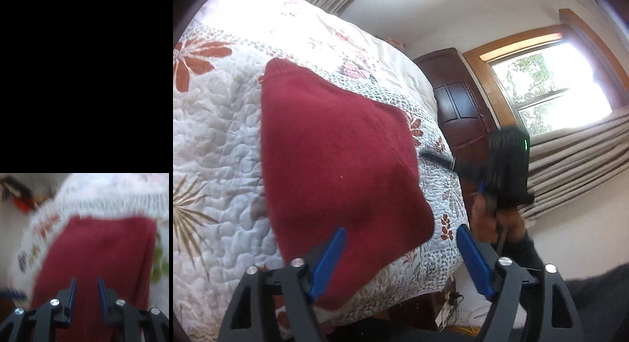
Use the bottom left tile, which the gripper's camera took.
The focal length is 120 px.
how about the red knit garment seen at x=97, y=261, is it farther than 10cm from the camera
yes
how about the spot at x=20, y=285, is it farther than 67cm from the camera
no
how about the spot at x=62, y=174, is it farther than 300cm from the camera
no
